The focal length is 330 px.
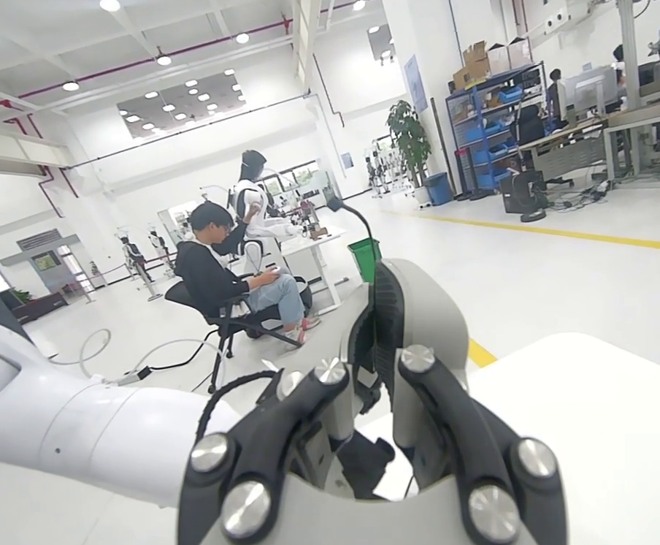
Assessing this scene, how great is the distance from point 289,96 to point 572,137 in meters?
5.421

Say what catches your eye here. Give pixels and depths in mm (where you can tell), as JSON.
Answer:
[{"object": "thin black zip tie", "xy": [369, 229]}, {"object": "white table", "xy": [607, 429], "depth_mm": 349}]

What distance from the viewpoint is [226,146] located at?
6.890 meters

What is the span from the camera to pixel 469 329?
181.5cm

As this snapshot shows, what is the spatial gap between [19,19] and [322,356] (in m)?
7.125

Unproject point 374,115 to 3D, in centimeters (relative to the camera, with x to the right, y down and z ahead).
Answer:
(98.5, -325.4, 674.7)

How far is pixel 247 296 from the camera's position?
221.9cm

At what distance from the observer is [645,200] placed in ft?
8.144

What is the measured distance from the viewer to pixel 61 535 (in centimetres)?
160.9

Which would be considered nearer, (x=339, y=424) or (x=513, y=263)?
(x=339, y=424)

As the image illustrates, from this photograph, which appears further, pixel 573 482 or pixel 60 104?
pixel 60 104

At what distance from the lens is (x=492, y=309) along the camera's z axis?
1927mm

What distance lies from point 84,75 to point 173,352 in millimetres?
5870

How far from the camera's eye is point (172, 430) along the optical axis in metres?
0.299

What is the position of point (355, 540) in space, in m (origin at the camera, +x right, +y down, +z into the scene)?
(0.005, 0.046, 0.054)

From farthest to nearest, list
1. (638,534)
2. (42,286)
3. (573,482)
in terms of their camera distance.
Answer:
(42,286)
(573,482)
(638,534)

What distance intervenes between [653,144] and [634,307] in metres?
2.806

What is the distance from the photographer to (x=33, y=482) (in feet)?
6.855
